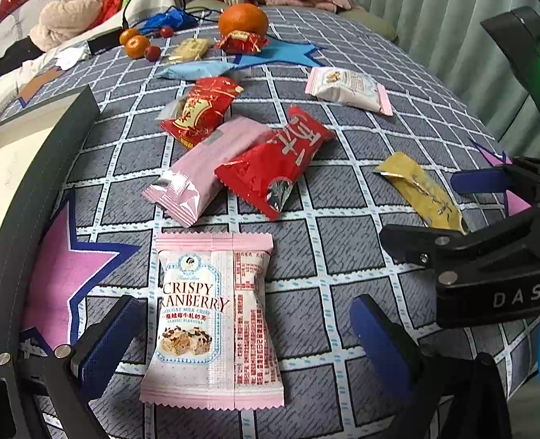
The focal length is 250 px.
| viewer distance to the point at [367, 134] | 185 mm |
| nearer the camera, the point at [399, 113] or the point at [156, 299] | the point at [156, 299] |
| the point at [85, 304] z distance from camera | 98 mm |
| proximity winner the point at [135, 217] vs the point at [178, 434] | the point at [178, 434] |
